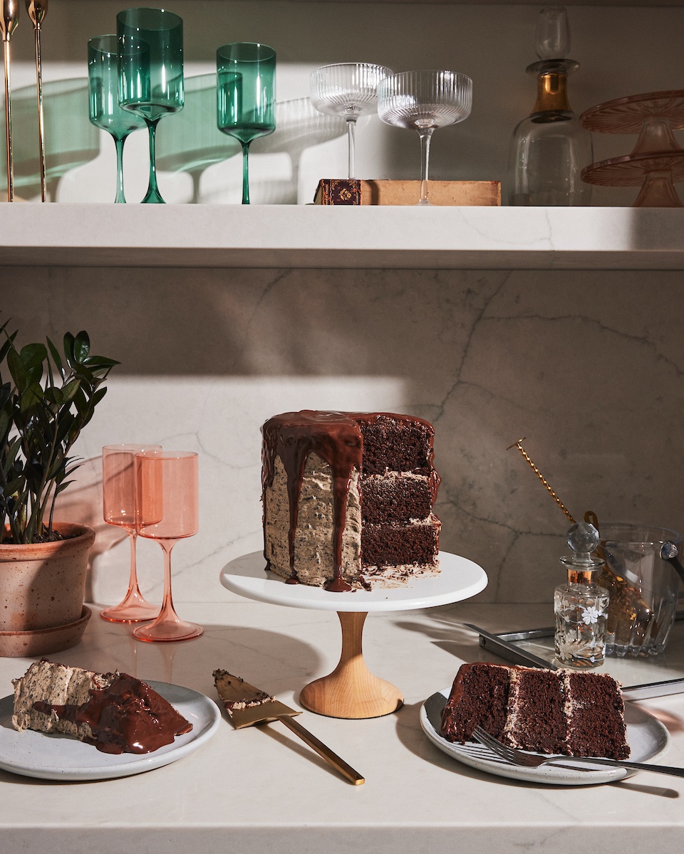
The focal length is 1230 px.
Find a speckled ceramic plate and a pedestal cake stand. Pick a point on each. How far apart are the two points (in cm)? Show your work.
Speckled ceramic plate: pixel (489, 761), depth ≈ 117.2 cm
Pedestal cake stand: pixel (353, 613), depth ≈ 131.9 cm
Offset in the image plane ≈ 17.6 cm
Depth offset = 131.9 − 117.2 = 14.7 cm
Total distance = √(offset in the image plane² + depth offset²) = √(17.6² + 14.7²) = 22.9 cm
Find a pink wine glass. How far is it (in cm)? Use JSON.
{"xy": [167, 524], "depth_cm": 157.2}
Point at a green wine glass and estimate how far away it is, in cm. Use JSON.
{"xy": [150, 72], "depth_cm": 148.0}
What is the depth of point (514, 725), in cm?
121.7
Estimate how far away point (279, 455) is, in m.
1.346
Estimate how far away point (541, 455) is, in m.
1.691
